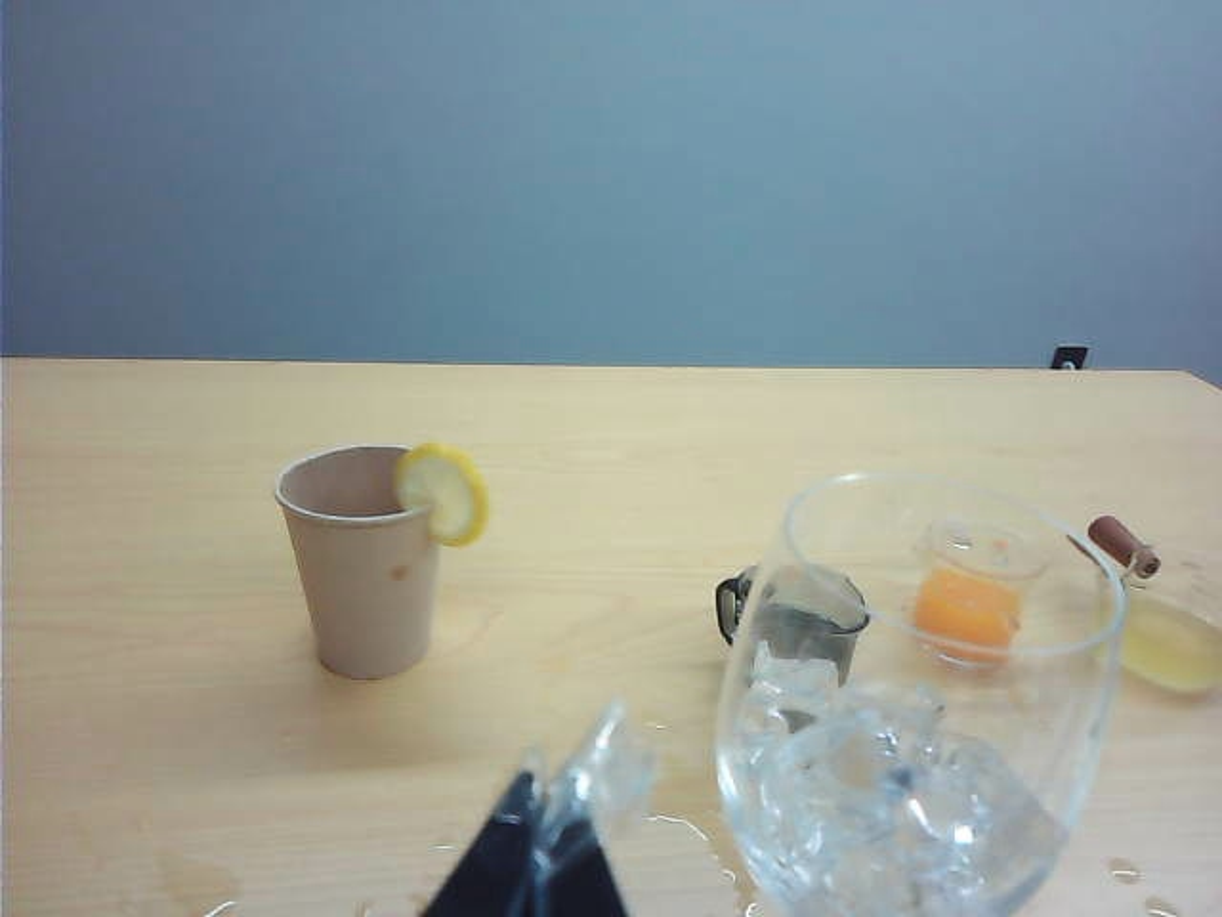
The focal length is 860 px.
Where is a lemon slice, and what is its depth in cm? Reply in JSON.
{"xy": [440, 478], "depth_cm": 37.6}
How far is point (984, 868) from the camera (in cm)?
17.0
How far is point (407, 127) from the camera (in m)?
1.549
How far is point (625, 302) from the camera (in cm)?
182.4
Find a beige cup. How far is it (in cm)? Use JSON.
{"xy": [367, 553], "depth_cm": 37.6}
